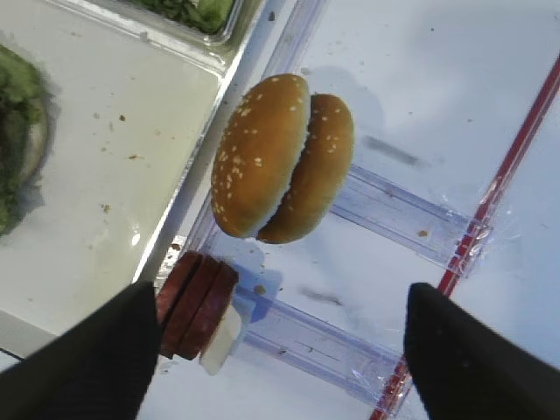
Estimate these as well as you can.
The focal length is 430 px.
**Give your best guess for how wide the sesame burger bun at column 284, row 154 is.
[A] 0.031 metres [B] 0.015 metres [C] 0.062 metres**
C

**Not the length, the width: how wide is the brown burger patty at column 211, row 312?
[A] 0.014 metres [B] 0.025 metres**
A

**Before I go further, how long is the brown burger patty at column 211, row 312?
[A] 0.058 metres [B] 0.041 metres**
A

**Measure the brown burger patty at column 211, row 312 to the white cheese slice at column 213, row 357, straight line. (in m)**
0.026 metres

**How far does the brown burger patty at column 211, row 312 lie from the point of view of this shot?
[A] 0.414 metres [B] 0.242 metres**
B

